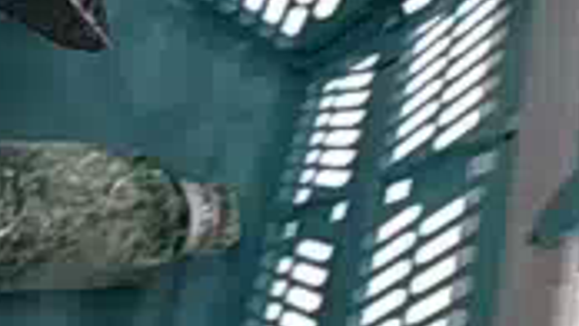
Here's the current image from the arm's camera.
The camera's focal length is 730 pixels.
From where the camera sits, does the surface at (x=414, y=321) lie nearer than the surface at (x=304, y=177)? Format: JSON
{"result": true}
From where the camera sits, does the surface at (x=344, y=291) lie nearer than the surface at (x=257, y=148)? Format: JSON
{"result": true}
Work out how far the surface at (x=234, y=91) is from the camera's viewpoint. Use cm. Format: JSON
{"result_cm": 46.8}
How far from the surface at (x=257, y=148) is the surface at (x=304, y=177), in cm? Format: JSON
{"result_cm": 4.8}
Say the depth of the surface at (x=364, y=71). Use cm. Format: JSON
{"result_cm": 42.4}
